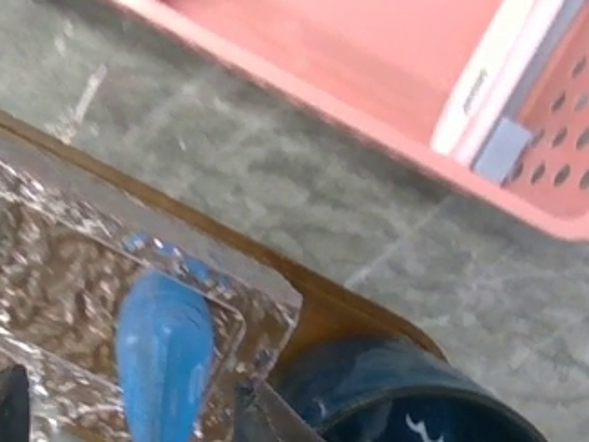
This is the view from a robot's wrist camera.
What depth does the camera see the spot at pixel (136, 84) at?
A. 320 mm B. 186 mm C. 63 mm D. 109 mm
A.
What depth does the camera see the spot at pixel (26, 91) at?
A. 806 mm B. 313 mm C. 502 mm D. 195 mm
B.
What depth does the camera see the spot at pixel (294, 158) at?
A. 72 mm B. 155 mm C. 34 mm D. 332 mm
D.
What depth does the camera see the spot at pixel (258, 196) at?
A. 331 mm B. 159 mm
A.
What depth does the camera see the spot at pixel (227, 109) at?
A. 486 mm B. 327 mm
B.
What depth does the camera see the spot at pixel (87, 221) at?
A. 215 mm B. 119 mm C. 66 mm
A.
